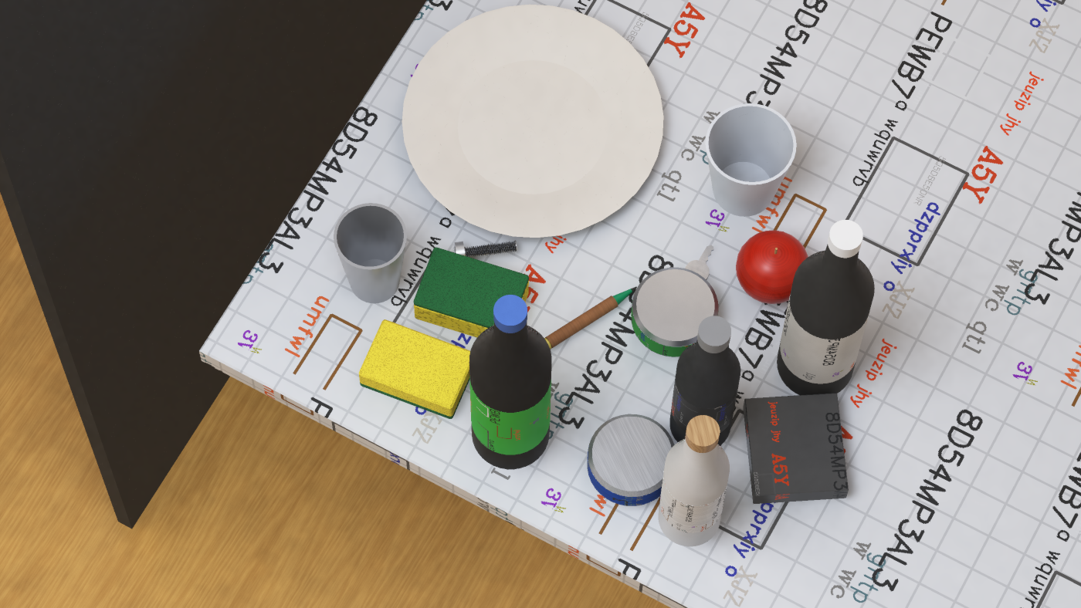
(1) Depth estimate for the sponge at (464,292), please.
A) 13.07 meters B) 2.97 meters C) 6.22 meters
Solution: B)
(2) What is the distance between the camera and the can at (672,309)?
A) 5.68 meters B) 10.89 meters C) 2.97 meters D) 1.55 meters
Solution: C)
(3) How far is the plate at (533,120) from where the picture was taken?
A) 3.08 meters B) 0.80 meters C) 1.57 meters
Solution: A)
(4) Could you estimate how far the bottle at (826,315) is from the camera?
A) 1.71 meters B) 2.79 meters C) 1.05 meters D) 0.64 meters
Solution: B)
(5) Along the viewing direction, how far away is pixel (571,353)?
A) 6.22 meters B) 2.98 meters
Solution: B)
(6) What depth does the camera see pixel (49,132) at?
A) 1.62 meters B) 2.83 meters
Solution: B)
